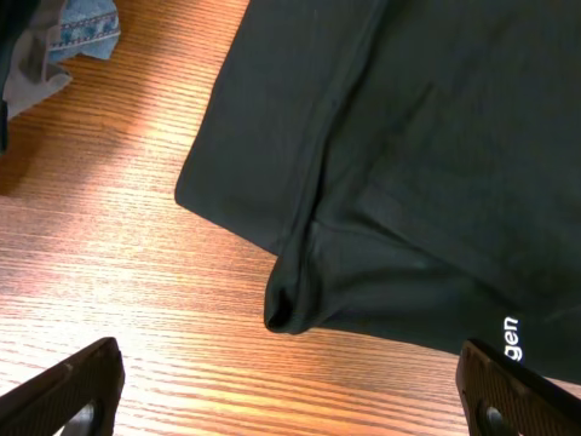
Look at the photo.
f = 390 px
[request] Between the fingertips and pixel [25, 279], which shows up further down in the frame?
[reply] the fingertips
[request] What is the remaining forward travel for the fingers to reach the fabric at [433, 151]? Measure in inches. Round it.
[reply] around 6 in
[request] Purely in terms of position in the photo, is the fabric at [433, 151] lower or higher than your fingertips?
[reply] higher
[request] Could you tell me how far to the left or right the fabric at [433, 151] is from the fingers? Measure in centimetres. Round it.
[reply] right by 8 cm
